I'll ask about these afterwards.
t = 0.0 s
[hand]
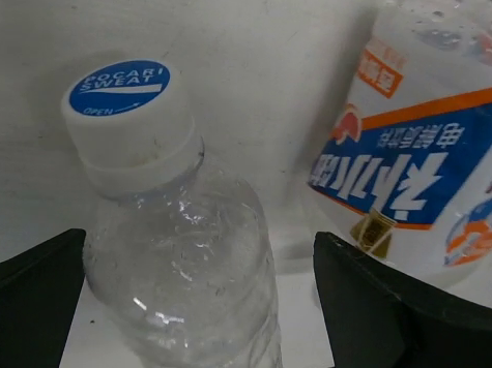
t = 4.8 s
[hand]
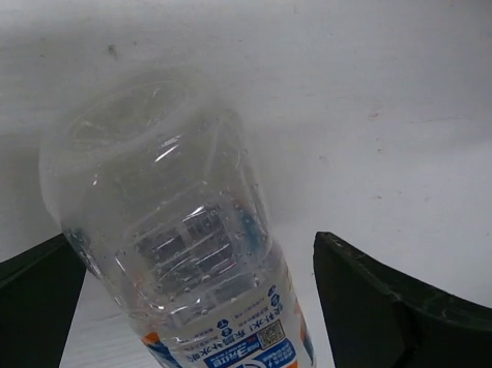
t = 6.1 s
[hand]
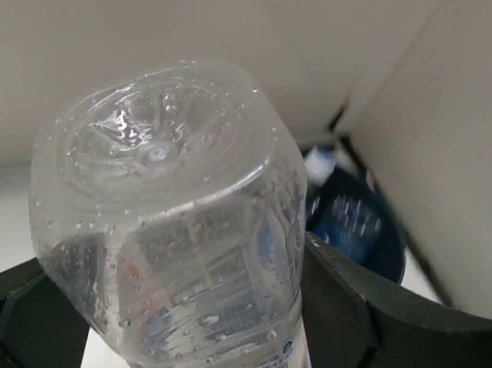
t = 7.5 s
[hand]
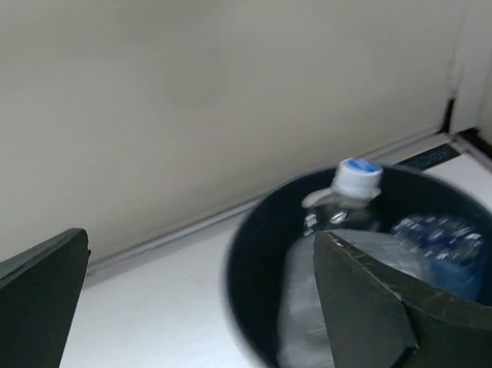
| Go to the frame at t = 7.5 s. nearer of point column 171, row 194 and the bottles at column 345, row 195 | The bottles at column 345, row 195 |
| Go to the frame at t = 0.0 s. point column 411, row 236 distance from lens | 14 cm |
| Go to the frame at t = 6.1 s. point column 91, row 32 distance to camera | 48 cm |
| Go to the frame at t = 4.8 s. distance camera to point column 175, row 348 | 14 cm |
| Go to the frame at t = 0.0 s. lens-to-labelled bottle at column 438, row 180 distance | 13 cm |
